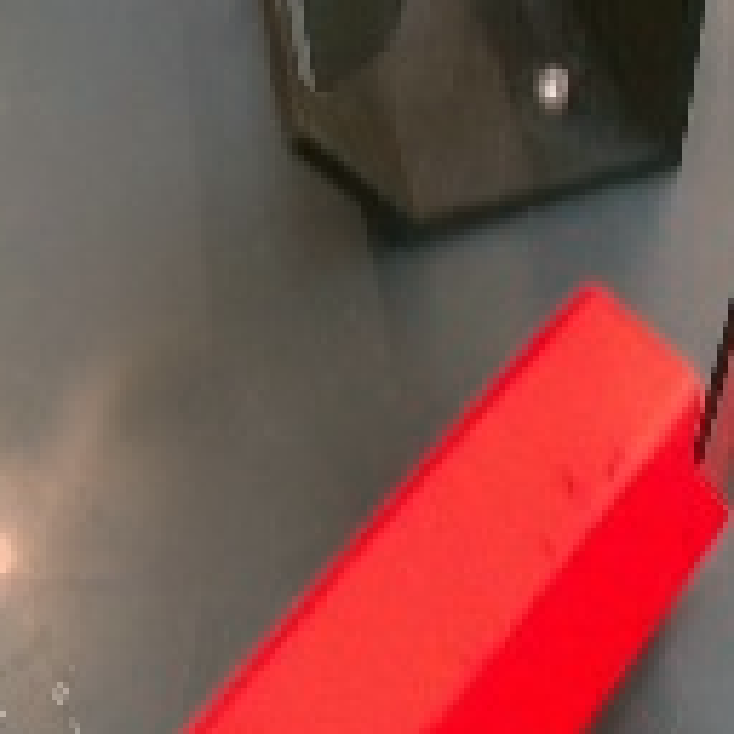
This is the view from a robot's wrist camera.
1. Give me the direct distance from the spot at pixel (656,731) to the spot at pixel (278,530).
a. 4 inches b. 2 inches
a. 4 inches
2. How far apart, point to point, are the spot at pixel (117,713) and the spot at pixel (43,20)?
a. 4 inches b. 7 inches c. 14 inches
b. 7 inches
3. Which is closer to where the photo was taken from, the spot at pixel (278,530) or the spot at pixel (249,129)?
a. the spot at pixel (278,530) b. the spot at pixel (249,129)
a. the spot at pixel (278,530)
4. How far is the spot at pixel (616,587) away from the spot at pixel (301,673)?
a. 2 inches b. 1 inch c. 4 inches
a. 2 inches
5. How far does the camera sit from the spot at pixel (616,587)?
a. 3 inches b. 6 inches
b. 6 inches
